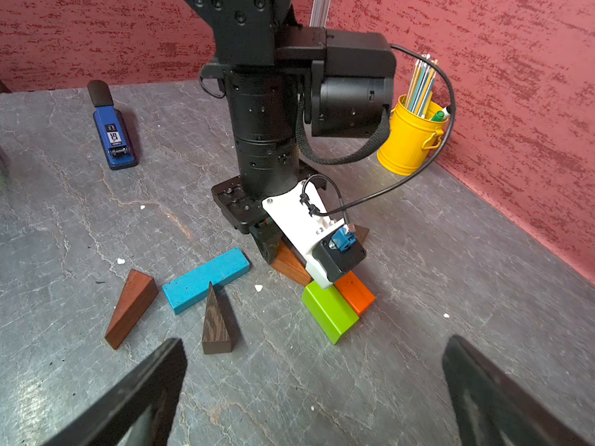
The approach depth from the fingertips to the blue stapler seen at (113, 138) is about 32.0 cm.
The horizontal offset in the image from the tool tip to the blue stapler seen at (113, 138) is 28.5 cm to the left.
